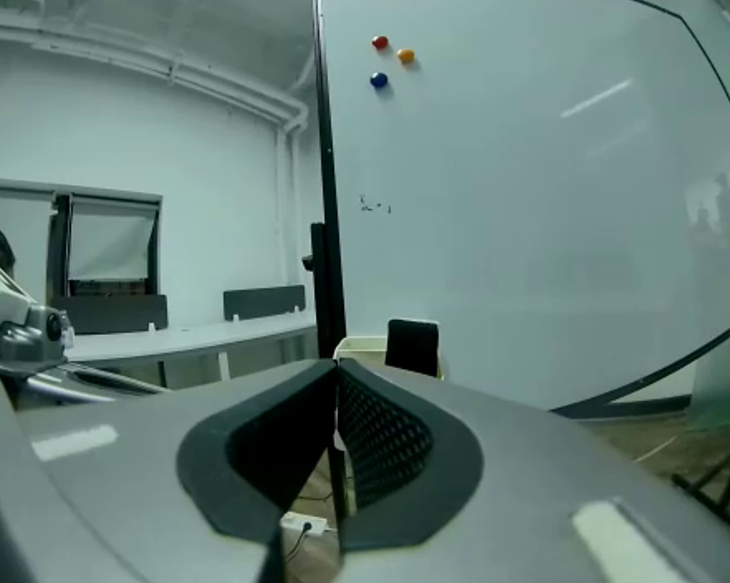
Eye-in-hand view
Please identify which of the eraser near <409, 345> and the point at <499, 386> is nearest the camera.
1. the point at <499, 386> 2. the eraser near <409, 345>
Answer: 2
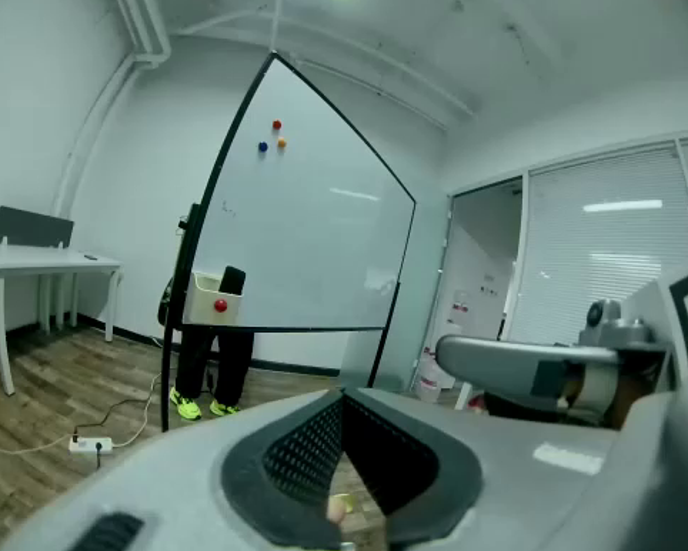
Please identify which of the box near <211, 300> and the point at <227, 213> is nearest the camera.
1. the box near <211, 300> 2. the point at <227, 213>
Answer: 1
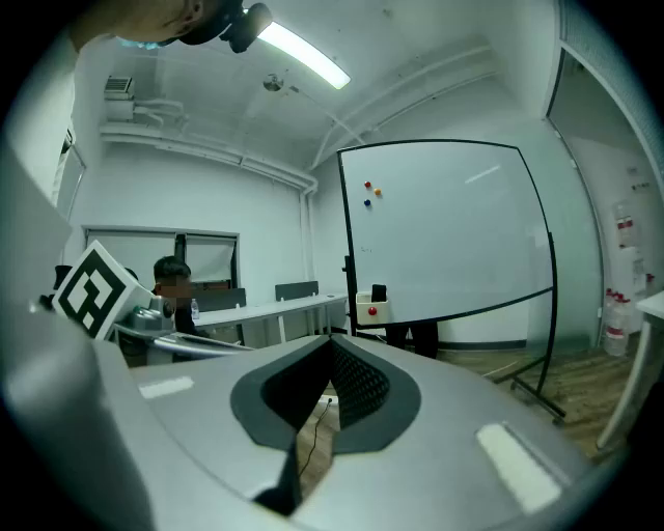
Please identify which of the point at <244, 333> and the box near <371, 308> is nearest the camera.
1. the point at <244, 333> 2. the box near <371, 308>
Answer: 2
